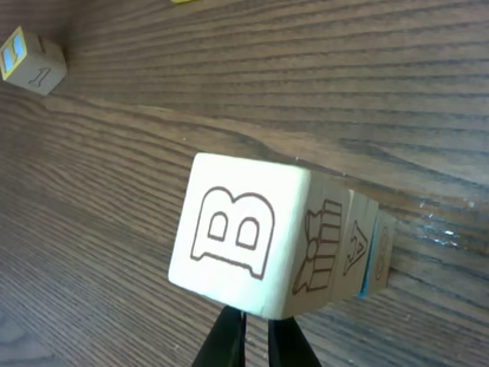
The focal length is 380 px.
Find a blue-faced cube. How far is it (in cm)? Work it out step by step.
Position in the image: (30, 56)
Edge pixels: (21, 87), (43, 38)
Apparent span = √((43 − 21)² + (87 − 38)²) = 54 px
True span ≈ 4.0 cm
Depth = focal length × true span / apparent span = 380 × 4.0 / 54 = 28.1 cm
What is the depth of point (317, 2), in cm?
18.6
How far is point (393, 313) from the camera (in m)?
0.146
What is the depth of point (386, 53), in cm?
16.5
